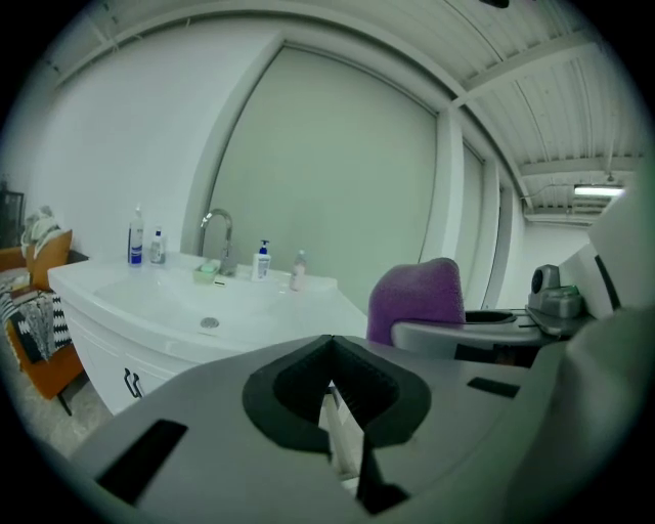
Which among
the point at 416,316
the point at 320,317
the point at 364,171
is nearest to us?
the point at 416,316

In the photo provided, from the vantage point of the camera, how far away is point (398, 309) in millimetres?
113

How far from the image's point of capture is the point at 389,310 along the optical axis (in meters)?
0.117

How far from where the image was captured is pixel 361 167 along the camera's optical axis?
91.4cm

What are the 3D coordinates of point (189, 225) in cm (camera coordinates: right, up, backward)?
(-67.4, 16.9, -58.7)

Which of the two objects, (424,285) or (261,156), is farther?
(261,156)

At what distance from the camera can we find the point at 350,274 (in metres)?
1.018

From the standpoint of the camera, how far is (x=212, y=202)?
70.0cm

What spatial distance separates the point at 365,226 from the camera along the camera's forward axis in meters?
0.992

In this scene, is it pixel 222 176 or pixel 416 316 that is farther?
pixel 222 176

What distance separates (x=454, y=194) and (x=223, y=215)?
1.533 m

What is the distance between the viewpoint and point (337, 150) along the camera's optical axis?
0.850 m

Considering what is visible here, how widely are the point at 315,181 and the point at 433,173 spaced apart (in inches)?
42.08

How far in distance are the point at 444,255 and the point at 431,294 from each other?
124.1 cm

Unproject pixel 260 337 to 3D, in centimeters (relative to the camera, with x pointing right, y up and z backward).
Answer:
(-22.2, -24.7, -44.2)

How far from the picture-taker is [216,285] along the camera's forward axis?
1.674ft

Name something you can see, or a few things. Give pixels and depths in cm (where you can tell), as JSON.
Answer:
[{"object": "purple cloth", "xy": [419, 298], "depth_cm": 10.8}, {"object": "basin", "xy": [185, 308]}, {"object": "faucet", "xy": [229, 259], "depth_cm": 54.3}]

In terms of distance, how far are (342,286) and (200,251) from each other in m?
0.886
